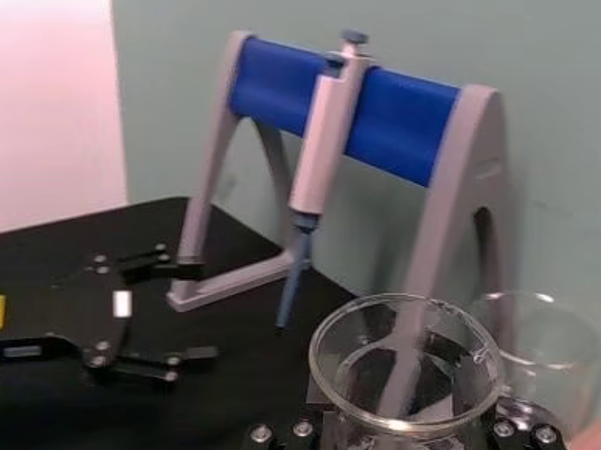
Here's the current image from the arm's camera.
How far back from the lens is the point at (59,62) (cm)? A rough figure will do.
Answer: 102
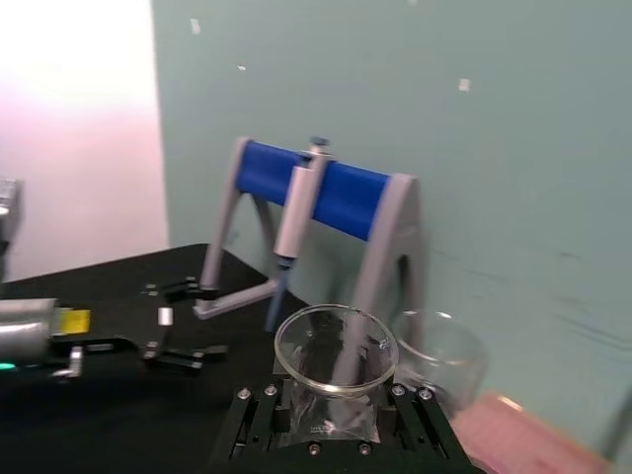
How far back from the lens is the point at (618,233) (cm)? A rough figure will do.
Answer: 32
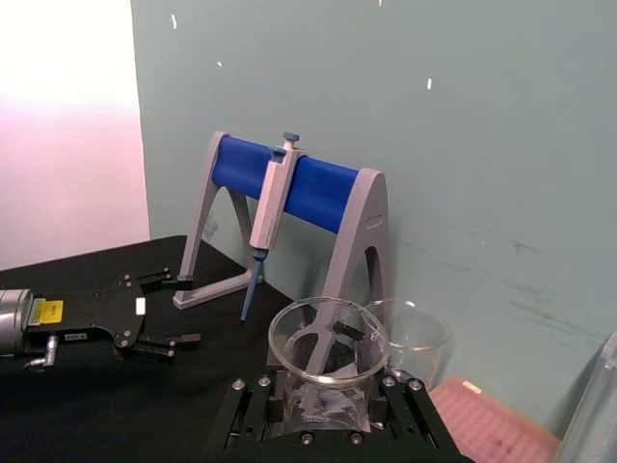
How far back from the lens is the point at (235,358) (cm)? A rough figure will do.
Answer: 50
